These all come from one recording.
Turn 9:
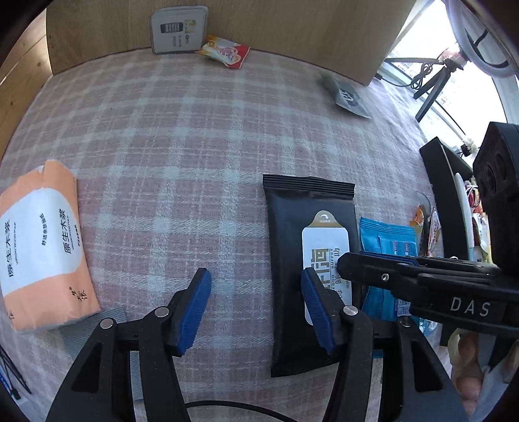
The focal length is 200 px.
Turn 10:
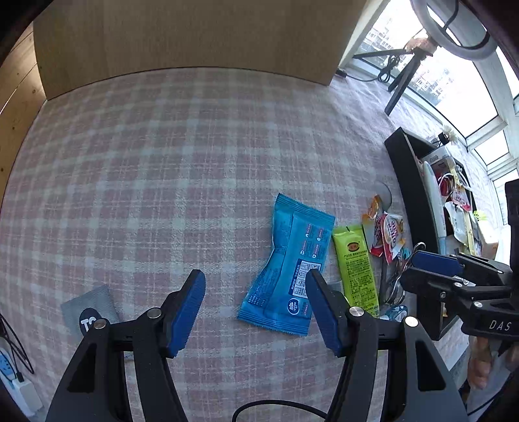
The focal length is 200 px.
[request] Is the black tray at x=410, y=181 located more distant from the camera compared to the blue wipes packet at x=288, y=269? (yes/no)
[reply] yes
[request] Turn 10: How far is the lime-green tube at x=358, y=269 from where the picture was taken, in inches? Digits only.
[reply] 7.1
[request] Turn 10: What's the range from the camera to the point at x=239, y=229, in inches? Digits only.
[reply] 7.1
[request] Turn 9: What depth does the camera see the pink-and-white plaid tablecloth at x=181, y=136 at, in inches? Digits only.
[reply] 5.6
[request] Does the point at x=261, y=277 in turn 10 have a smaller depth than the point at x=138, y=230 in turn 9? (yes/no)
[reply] no
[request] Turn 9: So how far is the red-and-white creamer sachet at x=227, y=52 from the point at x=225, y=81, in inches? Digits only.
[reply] 2.1
